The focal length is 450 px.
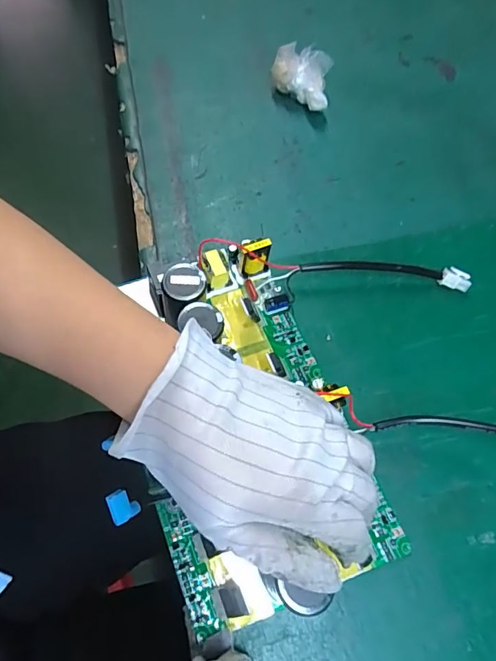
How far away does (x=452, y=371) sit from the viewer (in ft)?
1.11

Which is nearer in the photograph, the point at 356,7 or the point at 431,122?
the point at 431,122

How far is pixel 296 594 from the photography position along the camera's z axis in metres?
0.22

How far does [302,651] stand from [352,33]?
1.869ft

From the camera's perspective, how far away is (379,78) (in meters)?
0.48

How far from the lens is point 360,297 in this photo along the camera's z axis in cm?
36.1

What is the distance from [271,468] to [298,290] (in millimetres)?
180

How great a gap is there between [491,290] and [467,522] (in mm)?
177

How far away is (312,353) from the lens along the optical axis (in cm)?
33.2

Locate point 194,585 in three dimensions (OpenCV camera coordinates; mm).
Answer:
(-32, 150, 255)

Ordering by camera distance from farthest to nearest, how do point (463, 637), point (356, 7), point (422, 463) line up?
point (356, 7)
point (422, 463)
point (463, 637)

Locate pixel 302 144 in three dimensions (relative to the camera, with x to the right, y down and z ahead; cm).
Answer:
(4.9, -17.4, 43.8)

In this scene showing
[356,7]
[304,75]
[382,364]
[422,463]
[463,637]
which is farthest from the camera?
[356,7]

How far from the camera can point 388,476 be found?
0.30 m

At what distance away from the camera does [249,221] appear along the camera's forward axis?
0.39m

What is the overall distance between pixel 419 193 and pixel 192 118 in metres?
0.22

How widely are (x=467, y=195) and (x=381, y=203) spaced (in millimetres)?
71

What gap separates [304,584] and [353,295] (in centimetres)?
21.9

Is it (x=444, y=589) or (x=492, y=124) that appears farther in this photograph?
(x=492, y=124)

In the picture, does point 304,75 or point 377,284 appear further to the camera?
point 304,75

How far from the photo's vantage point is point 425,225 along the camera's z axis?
0.39 metres

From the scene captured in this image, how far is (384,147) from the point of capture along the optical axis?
0.44 meters

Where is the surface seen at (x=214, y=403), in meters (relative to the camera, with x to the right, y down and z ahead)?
(-0.017, 0.035, 0.211)
